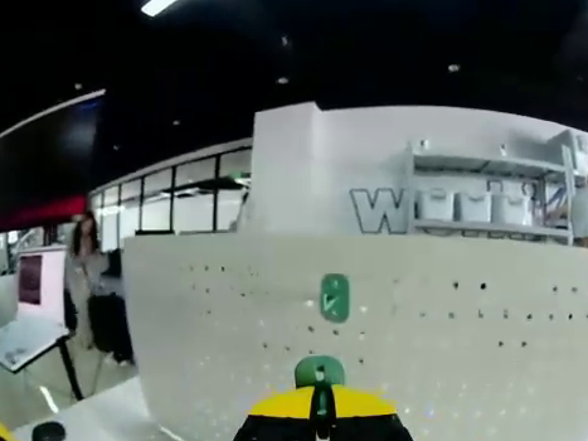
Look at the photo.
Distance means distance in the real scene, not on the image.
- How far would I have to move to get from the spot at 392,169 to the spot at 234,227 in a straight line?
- Around 5.6 feet
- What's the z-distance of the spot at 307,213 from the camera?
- Around 8.7 feet
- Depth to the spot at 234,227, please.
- Around 9.0 feet
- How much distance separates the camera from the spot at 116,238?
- Around 15.8 feet
